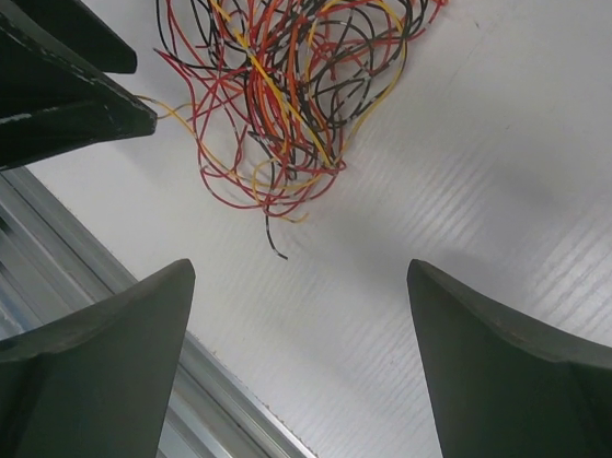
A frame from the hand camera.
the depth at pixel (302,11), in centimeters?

22.0 cm.

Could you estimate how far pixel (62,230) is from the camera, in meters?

0.310 m.

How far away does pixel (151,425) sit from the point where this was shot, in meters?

0.112 m.

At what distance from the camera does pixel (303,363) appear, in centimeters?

23.3 cm.

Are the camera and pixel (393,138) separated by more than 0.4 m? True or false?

False.

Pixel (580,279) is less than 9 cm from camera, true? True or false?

False.

